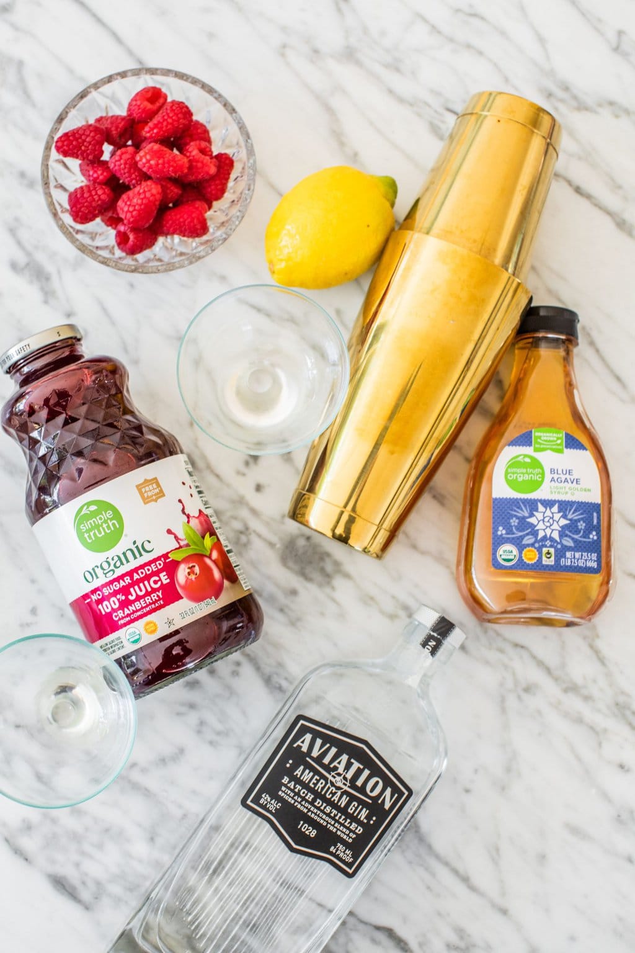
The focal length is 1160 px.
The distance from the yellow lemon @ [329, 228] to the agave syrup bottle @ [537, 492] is 8.0 inches.
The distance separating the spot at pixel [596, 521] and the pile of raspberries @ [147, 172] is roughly 13.5 inches.
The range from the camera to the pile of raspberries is 26.8 inches.
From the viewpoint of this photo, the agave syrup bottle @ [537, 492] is 28.1 inches away.
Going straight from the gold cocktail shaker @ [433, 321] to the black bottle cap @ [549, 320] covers 3.0 inches.
